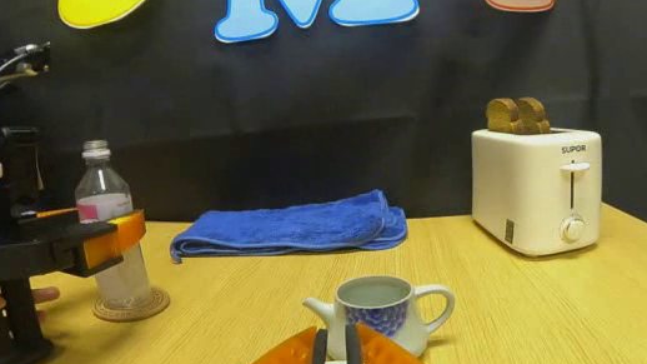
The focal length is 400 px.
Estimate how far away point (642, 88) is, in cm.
56.4
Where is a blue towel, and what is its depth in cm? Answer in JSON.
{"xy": [360, 220], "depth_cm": 57.3}
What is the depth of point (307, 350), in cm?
11.8
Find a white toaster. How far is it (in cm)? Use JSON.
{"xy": [537, 170], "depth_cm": 41.8}
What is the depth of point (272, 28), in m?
0.646
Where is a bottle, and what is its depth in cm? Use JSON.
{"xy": [105, 189], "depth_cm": 34.1}
